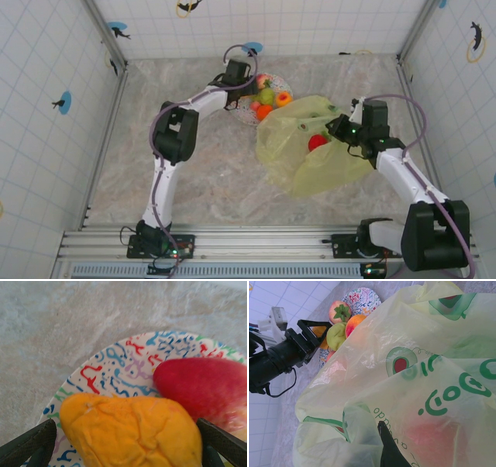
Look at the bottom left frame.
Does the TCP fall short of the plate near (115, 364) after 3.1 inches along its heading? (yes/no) No
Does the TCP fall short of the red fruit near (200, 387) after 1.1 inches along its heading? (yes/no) No
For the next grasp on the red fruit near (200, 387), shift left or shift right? Confirmed: right.
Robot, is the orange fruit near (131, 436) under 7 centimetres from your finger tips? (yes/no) Yes
